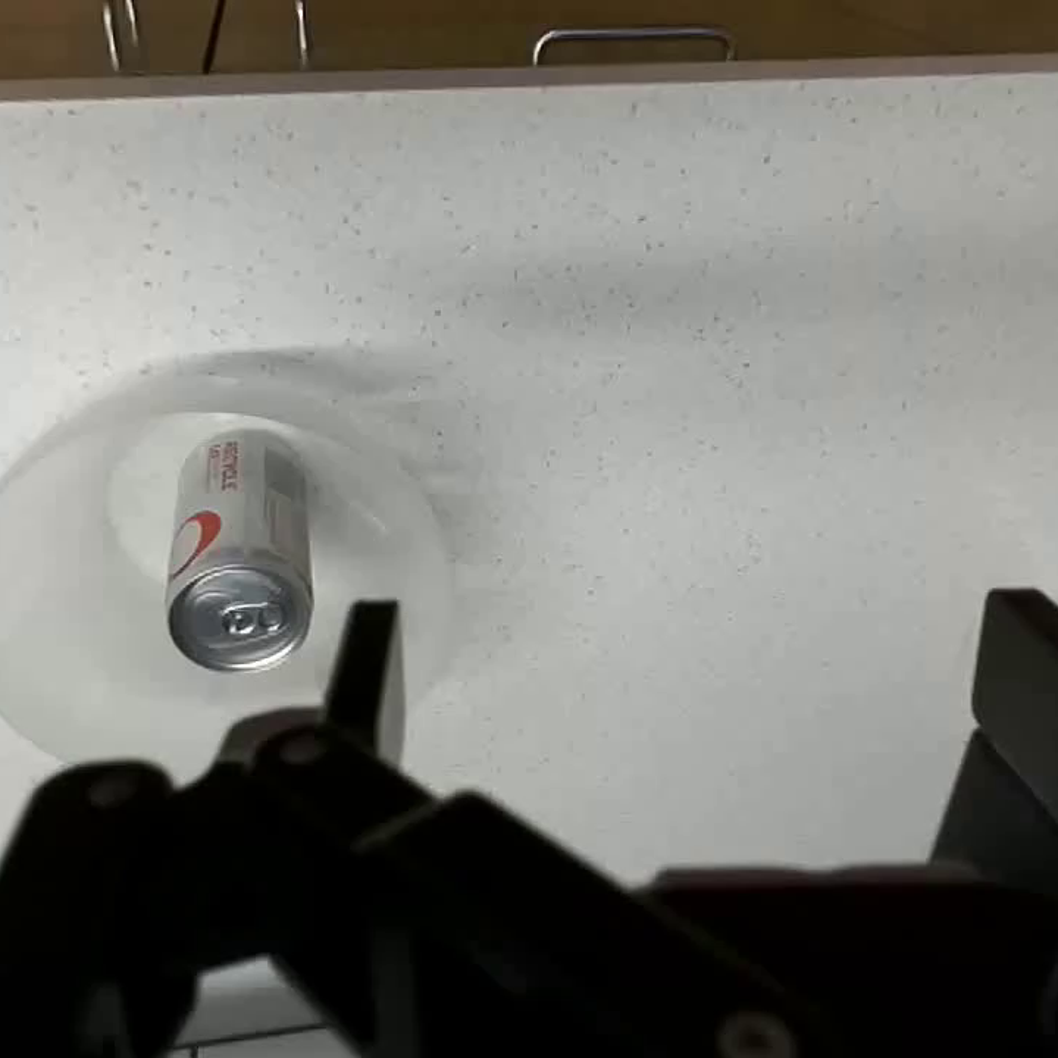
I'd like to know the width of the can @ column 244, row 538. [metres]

0.053

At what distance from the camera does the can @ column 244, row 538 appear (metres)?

0.412

